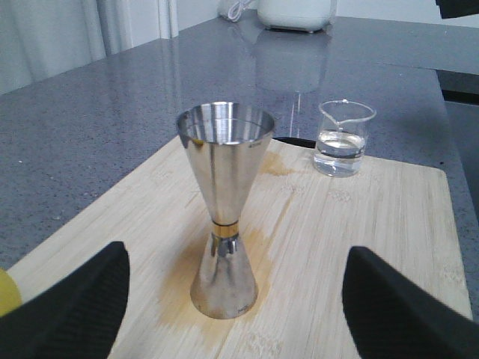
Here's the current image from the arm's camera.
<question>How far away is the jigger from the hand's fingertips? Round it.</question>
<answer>It's 7 cm.</answer>
